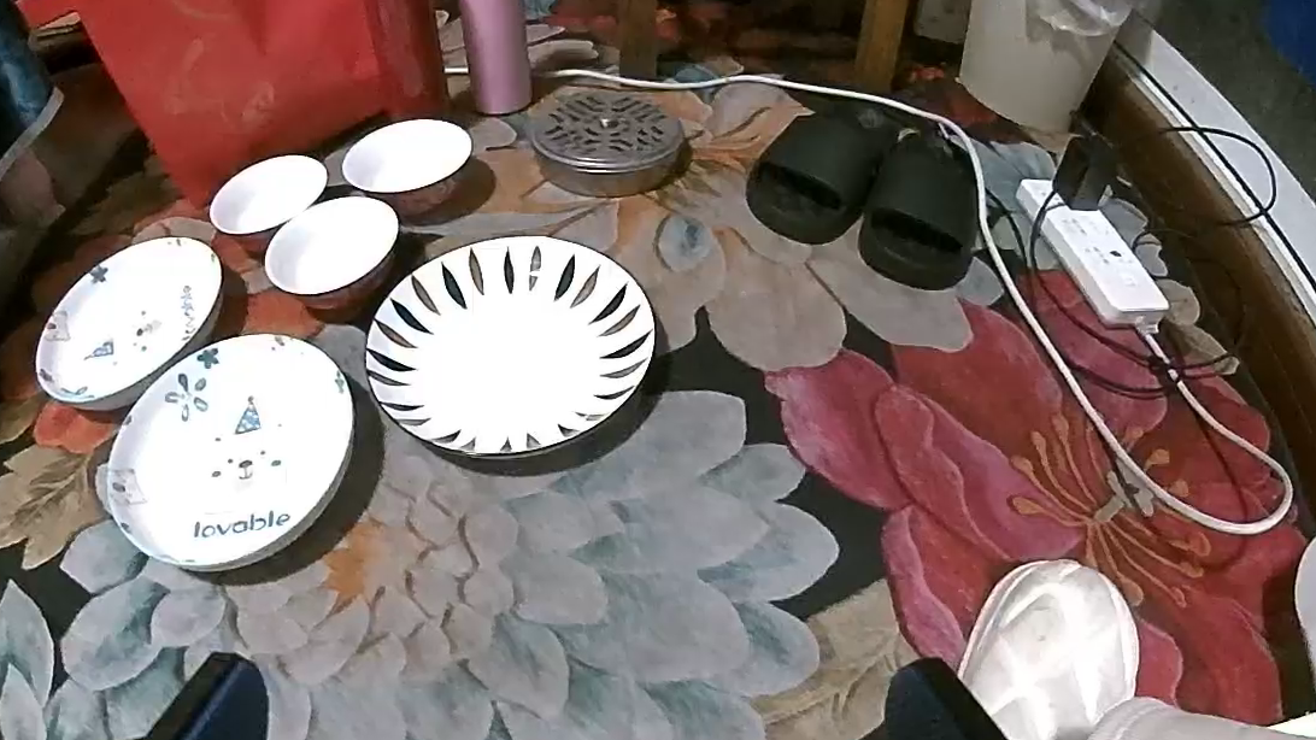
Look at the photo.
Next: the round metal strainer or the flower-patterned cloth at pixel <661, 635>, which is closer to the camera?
the flower-patterned cloth
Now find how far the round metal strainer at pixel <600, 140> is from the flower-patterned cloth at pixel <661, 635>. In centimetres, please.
43.3 cm
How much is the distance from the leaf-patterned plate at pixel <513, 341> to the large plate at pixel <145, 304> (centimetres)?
34.3 cm
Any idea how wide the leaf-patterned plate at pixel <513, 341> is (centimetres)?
19.9 cm
